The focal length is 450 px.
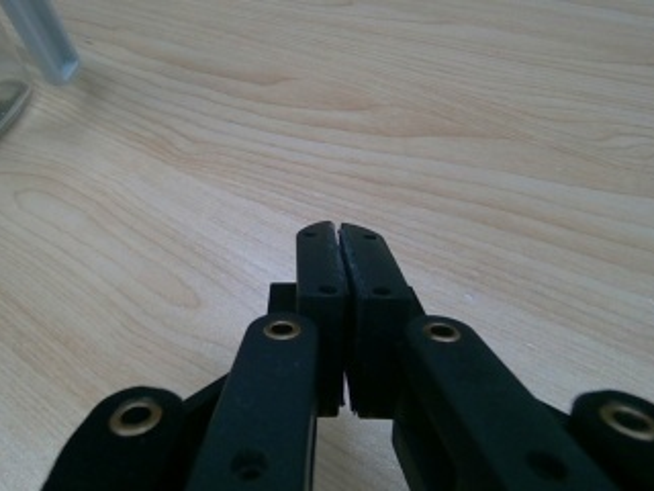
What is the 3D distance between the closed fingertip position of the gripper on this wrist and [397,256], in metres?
0.053

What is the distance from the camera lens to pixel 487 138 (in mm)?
202

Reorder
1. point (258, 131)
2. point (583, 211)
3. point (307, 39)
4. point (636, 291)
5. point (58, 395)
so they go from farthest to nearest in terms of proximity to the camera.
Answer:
point (307, 39) → point (258, 131) → point (583, 211) → point (636, 291) → point (58, 395)

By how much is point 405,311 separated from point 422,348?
0.011 m

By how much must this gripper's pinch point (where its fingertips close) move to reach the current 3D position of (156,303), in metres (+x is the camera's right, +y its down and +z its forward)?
(-0.060, 0.013, 0.035)

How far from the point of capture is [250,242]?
164 millimetres

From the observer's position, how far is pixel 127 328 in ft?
0.464

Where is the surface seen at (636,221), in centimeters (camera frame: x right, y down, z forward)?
(11.4, -0.9, 17.0)

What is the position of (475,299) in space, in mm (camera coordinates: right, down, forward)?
(48, 18, 149)

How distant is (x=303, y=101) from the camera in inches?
8.76

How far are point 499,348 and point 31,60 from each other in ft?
0.969

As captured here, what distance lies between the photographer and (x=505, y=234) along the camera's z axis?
0.545 feet

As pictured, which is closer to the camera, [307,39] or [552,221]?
[552,221]

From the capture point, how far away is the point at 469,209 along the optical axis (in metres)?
0.174

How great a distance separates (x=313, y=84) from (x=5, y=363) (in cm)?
18.3

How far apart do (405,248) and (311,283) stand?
8.5 cm

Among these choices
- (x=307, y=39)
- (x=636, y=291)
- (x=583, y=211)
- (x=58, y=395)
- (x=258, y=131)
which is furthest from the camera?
(x=307, y=39)

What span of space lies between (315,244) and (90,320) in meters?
0.092

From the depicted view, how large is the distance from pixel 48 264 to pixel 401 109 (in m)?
0.168

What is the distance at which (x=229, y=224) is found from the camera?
17.0cm

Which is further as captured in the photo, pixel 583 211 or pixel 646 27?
pixel 646 27

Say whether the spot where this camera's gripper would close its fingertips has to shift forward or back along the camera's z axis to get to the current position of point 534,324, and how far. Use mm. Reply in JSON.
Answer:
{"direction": "forward", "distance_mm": 30}

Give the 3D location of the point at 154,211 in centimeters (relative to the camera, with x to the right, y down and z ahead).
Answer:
(-7.0, -1.4, 17.5)

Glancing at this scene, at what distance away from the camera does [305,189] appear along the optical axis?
182 mm

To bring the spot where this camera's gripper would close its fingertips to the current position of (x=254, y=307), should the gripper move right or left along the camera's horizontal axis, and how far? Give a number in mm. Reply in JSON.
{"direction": "left", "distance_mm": 26}

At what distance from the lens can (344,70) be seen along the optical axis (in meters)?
0.241

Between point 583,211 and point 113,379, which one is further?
point 583,211
